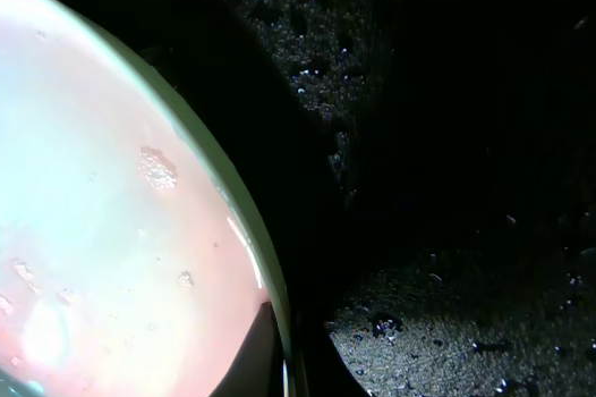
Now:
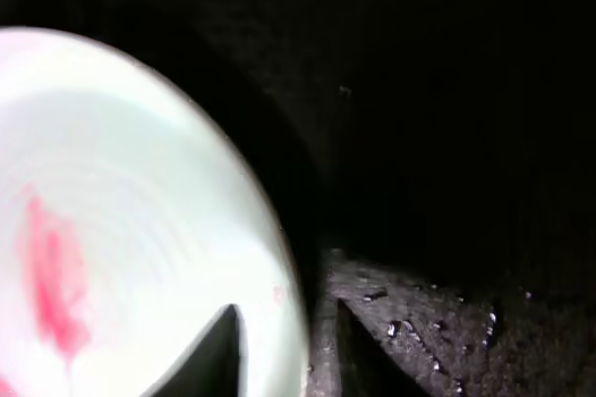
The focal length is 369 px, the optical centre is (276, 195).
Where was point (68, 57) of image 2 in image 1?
out of view
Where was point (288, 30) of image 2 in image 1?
out of view
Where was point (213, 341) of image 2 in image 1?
on the gripper
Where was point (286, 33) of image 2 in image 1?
out of view
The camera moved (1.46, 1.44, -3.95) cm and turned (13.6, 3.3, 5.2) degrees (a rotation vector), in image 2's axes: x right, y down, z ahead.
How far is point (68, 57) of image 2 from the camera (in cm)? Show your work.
In image 1: out of view, so can't triangulate
Depth: about 11.9 cm
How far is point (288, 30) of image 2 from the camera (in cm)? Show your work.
In image 1: out of view, so can't triangulate
Depth: about 10.7 cm
